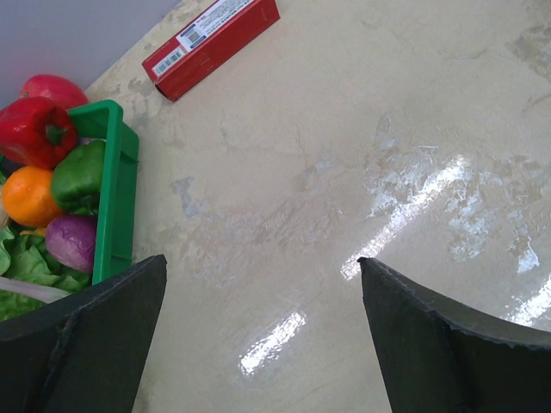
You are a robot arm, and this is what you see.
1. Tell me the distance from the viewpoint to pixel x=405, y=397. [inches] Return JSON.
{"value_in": 3.8}
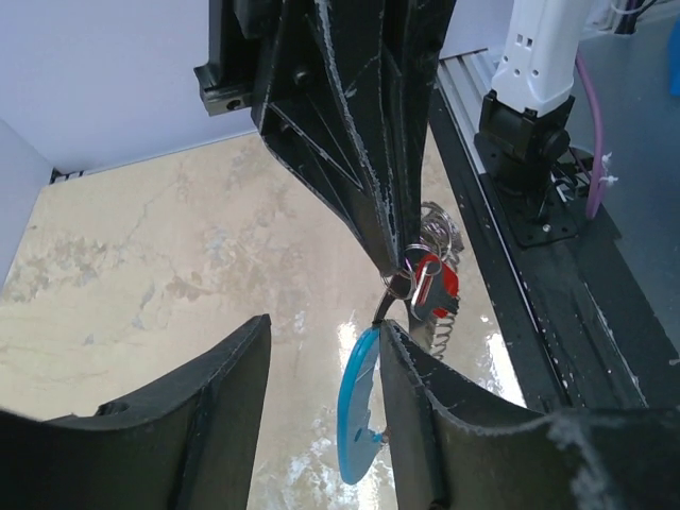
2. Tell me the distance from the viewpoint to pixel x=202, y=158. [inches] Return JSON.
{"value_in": 27.8}
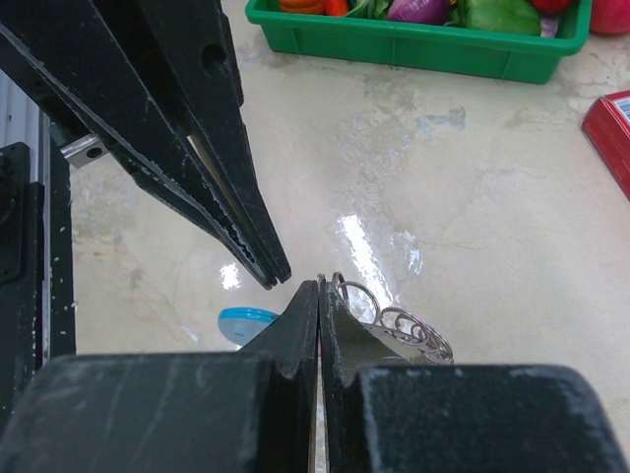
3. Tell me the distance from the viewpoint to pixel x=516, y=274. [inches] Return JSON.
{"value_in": 13.7}
